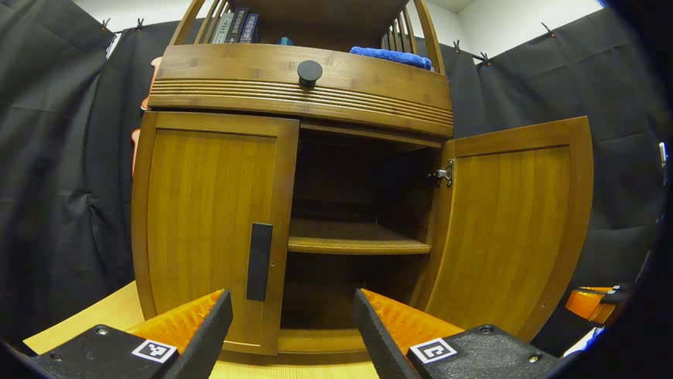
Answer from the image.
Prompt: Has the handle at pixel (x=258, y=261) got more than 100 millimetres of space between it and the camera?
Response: Yes.

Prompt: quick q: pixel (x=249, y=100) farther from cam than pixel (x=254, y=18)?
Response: No.

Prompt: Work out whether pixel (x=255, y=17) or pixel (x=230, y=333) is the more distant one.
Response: pixel (x=255, y=17)

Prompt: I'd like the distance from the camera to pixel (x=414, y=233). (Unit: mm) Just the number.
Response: 516

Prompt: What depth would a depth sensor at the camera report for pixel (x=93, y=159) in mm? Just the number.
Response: 681

